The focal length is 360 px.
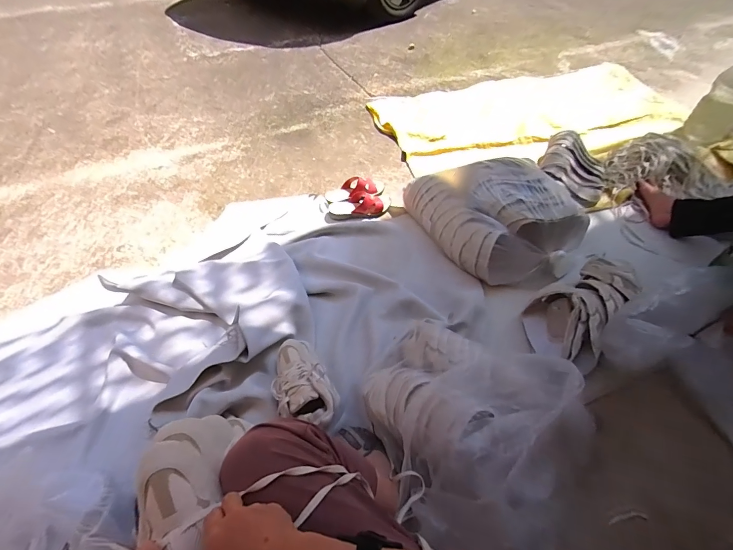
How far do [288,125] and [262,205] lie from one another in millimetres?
648

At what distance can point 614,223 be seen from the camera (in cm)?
131.7

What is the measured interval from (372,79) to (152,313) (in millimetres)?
1822

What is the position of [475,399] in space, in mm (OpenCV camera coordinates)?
(209, 239, 695)

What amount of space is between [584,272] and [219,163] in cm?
146.4

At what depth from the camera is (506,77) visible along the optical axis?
216.4 cm

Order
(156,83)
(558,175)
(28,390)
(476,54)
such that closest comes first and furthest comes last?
1. (28,390)
2. (558,175)
3. (156,83)
4. (476,54)

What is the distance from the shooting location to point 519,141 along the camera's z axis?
168.3 cm

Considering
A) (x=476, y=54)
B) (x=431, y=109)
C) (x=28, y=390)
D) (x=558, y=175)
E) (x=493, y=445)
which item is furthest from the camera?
(x=476, y=54)

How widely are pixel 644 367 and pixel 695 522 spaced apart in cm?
32.3

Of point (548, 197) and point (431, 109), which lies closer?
point (548, 197)

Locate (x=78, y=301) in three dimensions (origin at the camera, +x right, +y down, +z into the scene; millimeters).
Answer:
(-880, 81, 1112)

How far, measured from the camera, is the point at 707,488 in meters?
0.805

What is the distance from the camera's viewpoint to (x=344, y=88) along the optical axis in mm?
2053

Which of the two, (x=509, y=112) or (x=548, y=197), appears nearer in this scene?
(x=548, y=197)

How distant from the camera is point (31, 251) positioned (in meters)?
1.265

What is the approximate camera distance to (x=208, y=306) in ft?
3.370

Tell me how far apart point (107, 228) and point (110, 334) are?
0.492 meters

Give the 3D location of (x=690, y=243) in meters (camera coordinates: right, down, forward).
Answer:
(1.139, -0.112, 1.269)

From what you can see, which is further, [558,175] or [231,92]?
[231,92]

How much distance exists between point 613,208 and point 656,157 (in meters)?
0.270

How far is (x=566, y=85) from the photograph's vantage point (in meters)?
2.068

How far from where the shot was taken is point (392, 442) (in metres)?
0.746
